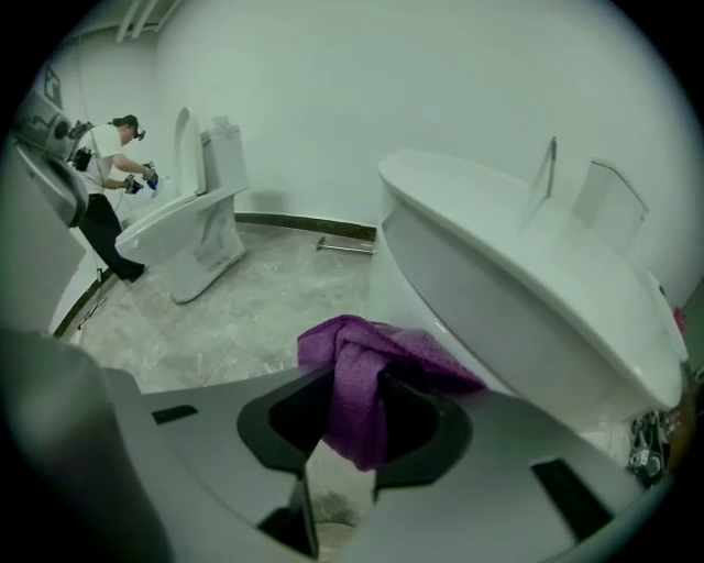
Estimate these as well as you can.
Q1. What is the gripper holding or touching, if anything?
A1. A purple cloth

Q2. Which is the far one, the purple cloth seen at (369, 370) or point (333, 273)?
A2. point (333, 273)

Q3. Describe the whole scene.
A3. A wide, fisheye view shows a room with pale walls and a grey, marbled-looking floor, with white toilet fixtures standing in it. On the left, someone in a white top, dark trousers and a dark cap leans forward near a toilet with its lid raised. The grey and black gripper fills the bottom of the view, with a piece of purple fabric at its jaws.

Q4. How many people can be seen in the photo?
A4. One person

